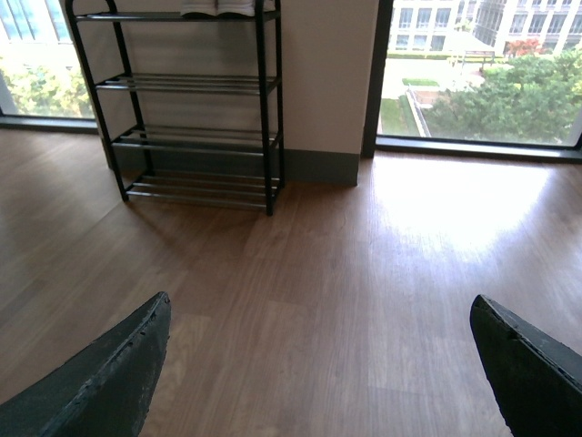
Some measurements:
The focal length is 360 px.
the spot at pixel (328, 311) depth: 30.3 in
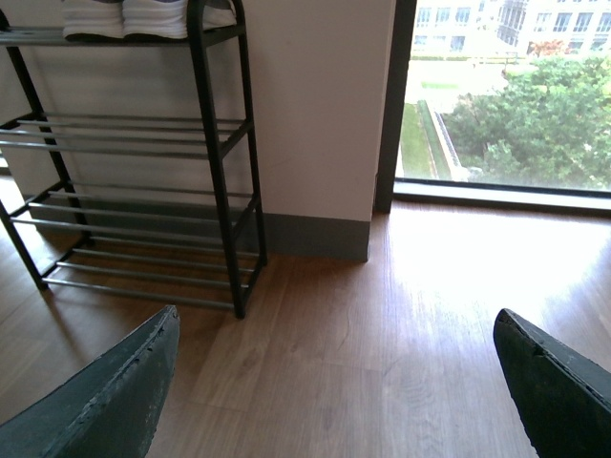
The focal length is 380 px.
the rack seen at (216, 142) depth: 22.8 in
